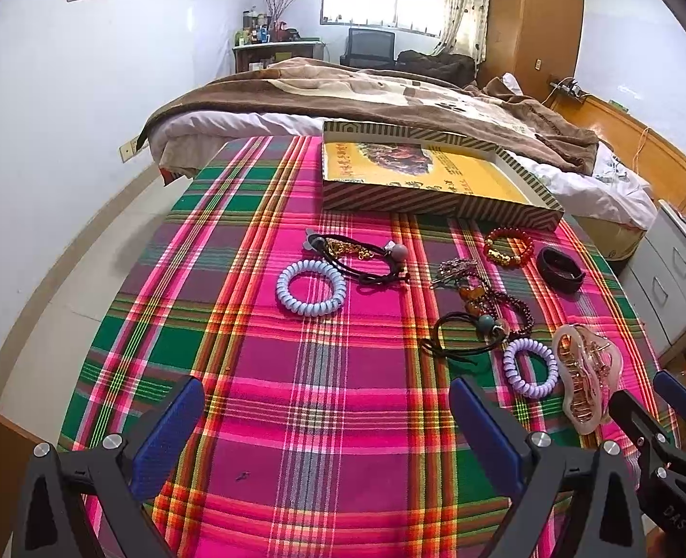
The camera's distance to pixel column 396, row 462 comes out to 14 cm.
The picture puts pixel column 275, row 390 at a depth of 17 cm.
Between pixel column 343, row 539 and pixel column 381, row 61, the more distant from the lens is pixel column 381, row 61.
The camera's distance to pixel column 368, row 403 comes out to 17 cm.
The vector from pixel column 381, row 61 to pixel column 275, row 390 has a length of 290 cm.
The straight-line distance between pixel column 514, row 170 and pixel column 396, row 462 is 48 cm.
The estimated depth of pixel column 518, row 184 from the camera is 41 cm.
